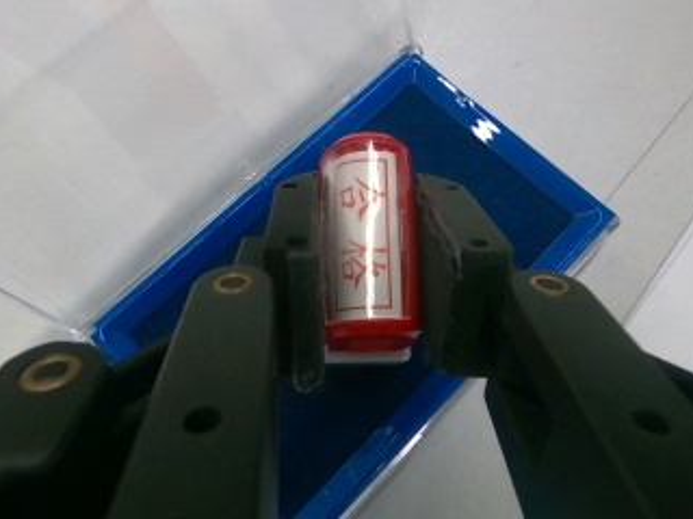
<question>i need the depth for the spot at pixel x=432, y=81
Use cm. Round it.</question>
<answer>~15 cm.</answer>
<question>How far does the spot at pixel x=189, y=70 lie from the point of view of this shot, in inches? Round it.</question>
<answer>~7 in.</answer>
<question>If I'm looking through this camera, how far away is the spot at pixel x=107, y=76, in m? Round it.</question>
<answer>~0.17 m.</answer>
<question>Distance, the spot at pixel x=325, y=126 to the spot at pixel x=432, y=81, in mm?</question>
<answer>~38 mm.</answer>
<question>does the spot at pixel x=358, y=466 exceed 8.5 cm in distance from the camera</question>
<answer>Yes.</answer>
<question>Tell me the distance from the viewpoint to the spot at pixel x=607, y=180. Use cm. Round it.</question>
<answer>~16 cm.</answer>
